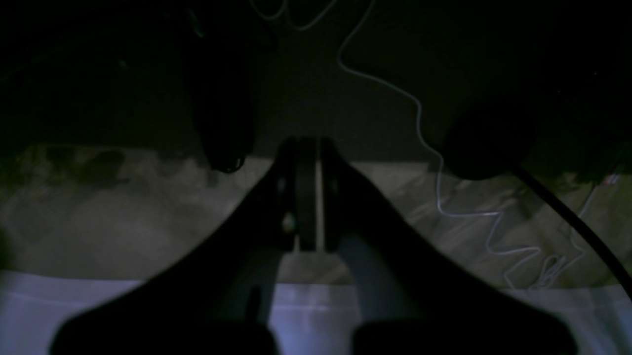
The surface at (399, 73): more than 62 cm from the lens or not? Return JSON.
=> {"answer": false}
